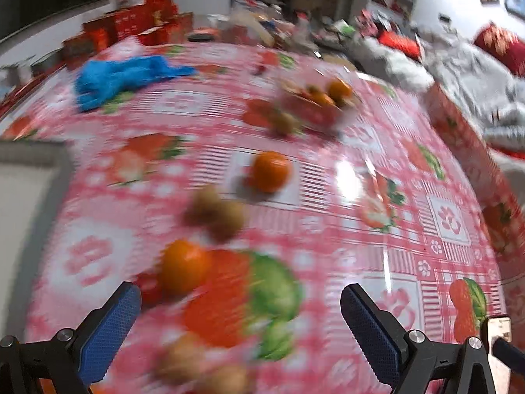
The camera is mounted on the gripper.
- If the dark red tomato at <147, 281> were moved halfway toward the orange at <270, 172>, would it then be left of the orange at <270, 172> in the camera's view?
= yes
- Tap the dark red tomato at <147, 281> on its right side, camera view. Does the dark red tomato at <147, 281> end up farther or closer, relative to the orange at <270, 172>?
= farther
